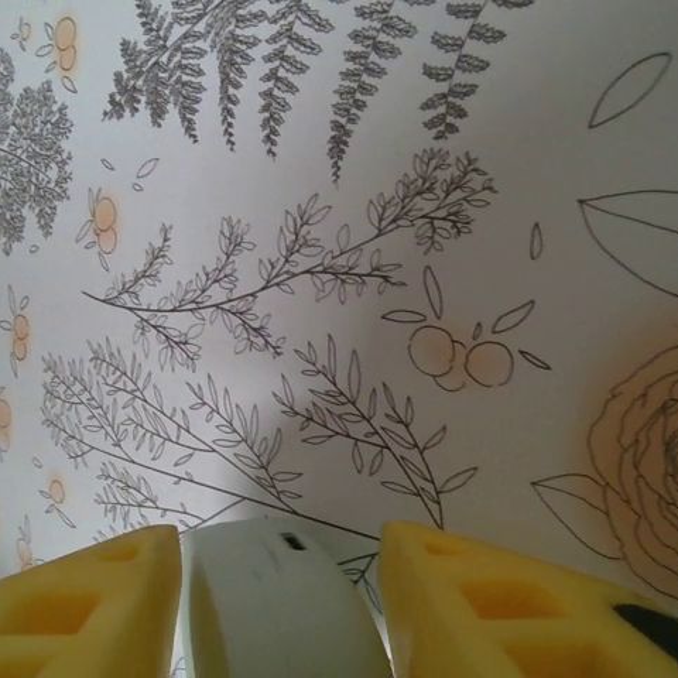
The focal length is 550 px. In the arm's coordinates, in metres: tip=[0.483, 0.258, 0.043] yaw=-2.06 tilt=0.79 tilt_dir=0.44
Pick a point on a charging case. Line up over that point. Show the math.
Charging case: at (271, 610)
Going straight down, the gripper lands at: (287, 545)
Gap right in the picture ≈ 0.004 m
Gap up in the picture ≈ -0.007 m
Picture right, in the arm's axes = (cos(yaw), sin(yaw)) = (cos(-2.06), sin(-2.06)) = (-0.470, -0.883)
Picture up, in the arm's axes = (-sin(yaw), cos(yaw)) = (0.883, -0.470)
Move = gap right × picture right + gap up × picture up = 0.004 × (-0.470, -0.883) + (-0.007) × (0.883, -0.470) = (-0.008, 0.000) m
Target = tip + move = (0.483, 0.258) + (-0.008, 0.000) = (0.475, 0.258) m
Length of the move = √((-0.008)² + 0.000²) = 0.008 m
Lined up already (within 0.02 m)? 0.008 < 0.02, so yes
